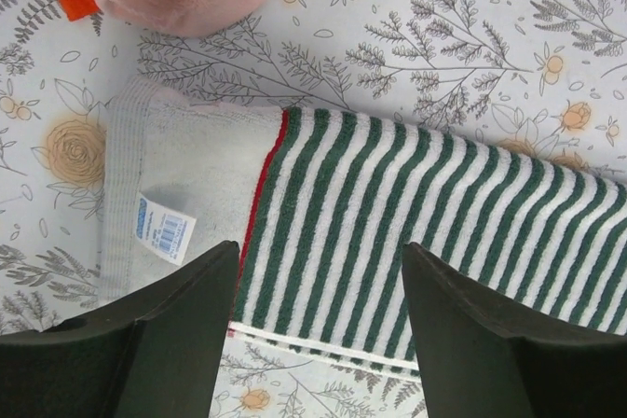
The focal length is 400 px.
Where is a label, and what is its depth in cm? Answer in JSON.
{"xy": [164, 226], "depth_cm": 23.6}
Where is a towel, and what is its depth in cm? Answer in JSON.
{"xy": [590, 247], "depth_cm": 28.6}
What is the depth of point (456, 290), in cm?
9.6
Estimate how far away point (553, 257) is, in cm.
28.7
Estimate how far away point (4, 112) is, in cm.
24.2
